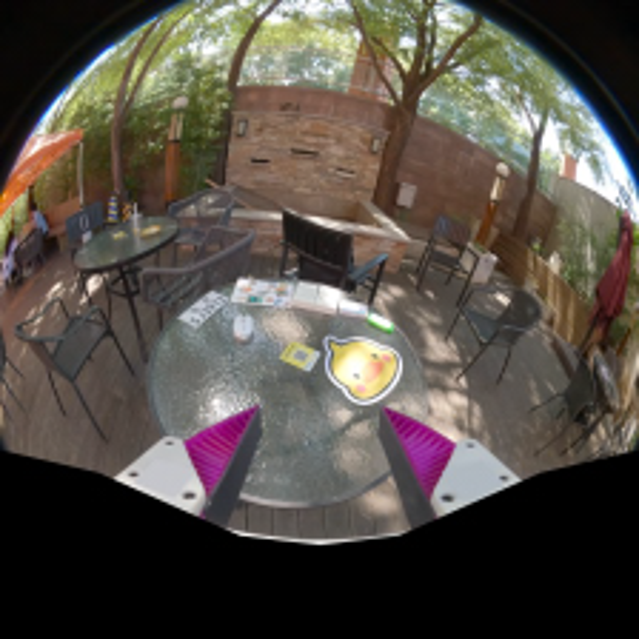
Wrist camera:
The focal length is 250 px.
Operator: Of the two, the spot at column 489, row 263 and the spot at column 503, row 400, which is closest to the camera?
Robot: spot at column 503, row 400
Operator: Camera distance of the spot at column 415, row 326? Give it in feet. No need to be exact. Leave out the unit.
Robot: 7
Operator: nearer the camera? the spot at column 320, row 380 or the spot at column 295, row 106
Robot: spot at column 320, row 380
Operator: What distance is the spot at column 360, row 280 from the camera at? Give it in feet. No need to be exact. Leave out the unit.
Robot: 5
Operator: Is it more than 20 feet from the camera to the spot at column 340, row 212? (yes/no)
Robot: no
Operator: how far is the spot at column 360, row 280 from the spot at column 320, row 380 in real life
Give it in feet. No need to be exact. Leave out the unit.
Robot: 4
